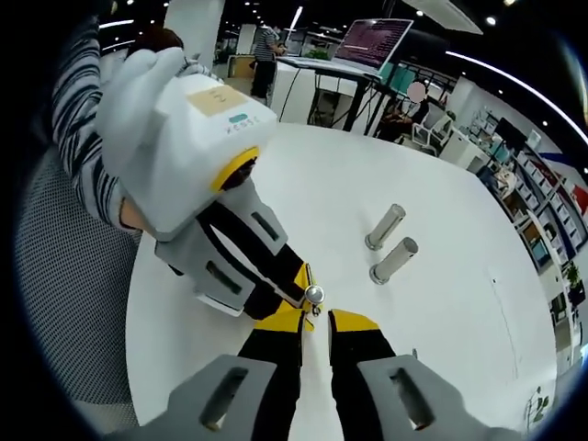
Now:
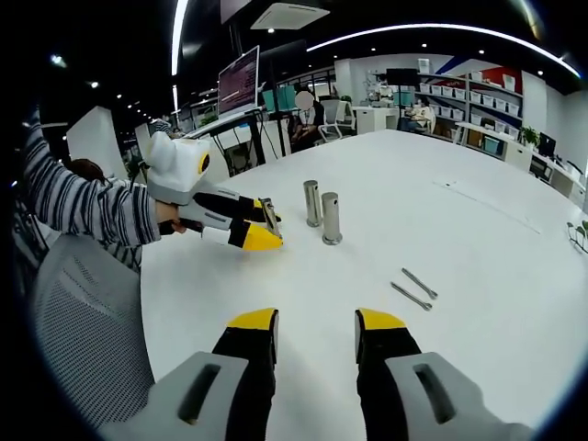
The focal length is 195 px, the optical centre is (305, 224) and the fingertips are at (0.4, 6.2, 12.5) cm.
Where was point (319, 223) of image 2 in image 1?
[376, 248]
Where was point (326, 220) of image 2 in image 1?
[389, 259]
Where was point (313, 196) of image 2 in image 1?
[392, 223]
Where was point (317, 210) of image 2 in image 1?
[385, 237]
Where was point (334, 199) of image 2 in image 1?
[412, 253]
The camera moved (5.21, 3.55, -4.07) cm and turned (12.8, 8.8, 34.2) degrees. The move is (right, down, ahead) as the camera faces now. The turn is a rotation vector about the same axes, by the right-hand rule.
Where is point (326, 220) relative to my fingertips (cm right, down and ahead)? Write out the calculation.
In image 1: (389, 259)
Lens distortion: too large to triangulate
Depth ≈ 23.3 cm
Right of the camera = (x − centre x) × depth ÷ focal length = (326 − 305) × 23.3 ÷ 195 = 2.5 cm
Down from the camera = (y − centre y) × depth ÷ focal length = (220 − 224) × 23.3 ÷ 195 = -0.5 cm
Offset = (right, down, depth) − fingertips = (2.5, -0.5, 23.3) − (0.4, 6.2, 12.5) = (2.1, -6.7, 10.8) cm
If I closed now, would that point be between the fingertips? no
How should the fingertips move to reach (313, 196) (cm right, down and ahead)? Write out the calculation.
In image 1: (392, 223)
Lens distortion: too large to triangulate
Depth ≈ 25.8 cm
Right of the camera = (x − centre x) × depth ÷ focal length = (313 − 305) × 25.8 ÷ 195 = 1.1 cm
Down from the camera = (y − centre y) × depth ÷ focal length = (196 − 224) × 25.8 ÷ 195 = -3.7 cm
Offset = (right, down, depth) − fingertips = (1.1, -3.7, 25.8) − (0.4, 6.2, 12.5) = (0.7, -9.9, 13.3) cm
If I closed now, would that point be between the fingertips? no
